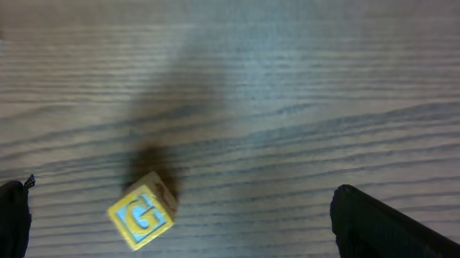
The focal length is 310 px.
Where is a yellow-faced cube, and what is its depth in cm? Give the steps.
Location: (142, 213)
Opposite edges: (128, 189), (160, 234)
Span in the image = √((160 - 128)² + (234 - 189)²) = 55 px
Real span ≈ 3.2 cm
Distance from the camera = focal length × real span / span in the image = 310 × 3.2 / 55 = 18.0 cm
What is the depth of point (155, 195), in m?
0.183
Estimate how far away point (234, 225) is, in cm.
20.7
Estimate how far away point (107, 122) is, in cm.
21.6
